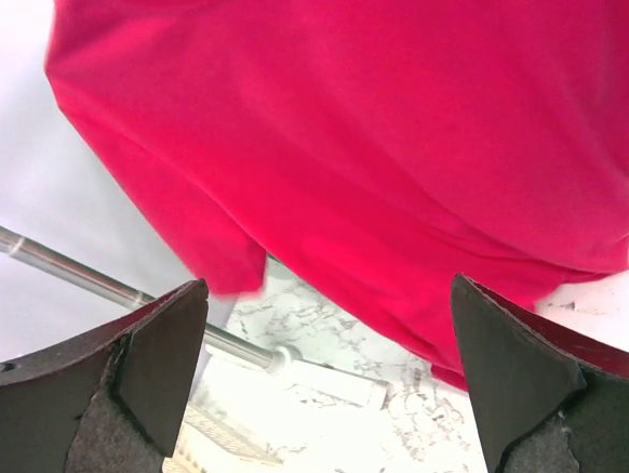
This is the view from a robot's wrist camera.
### In the actual world, the spot at pixel x=526, y=181 is how far from the t-shirt near x=359, y=138, in cm? Digits only.
12.7

### From the camera's point of view, how much farther is the spot at pixel x=347, y=272 than the t-shirt near x=359, y=138, in cm? Digits only.
8.0

### depth of the spot at pixel x=546, y=54
(in cm) Digits only.
25.0

### Estimate, in the real 3D scene, the distance from the spot at pixel x=546, y=222 to the spot at pixel x=56, y=154. (in cm) Digits only.
60.8

### Calculate the distance from the spot at pixel x=304, y=337 to the spot at pixel x=347, y=272. (in cm) Digits only.
29.1

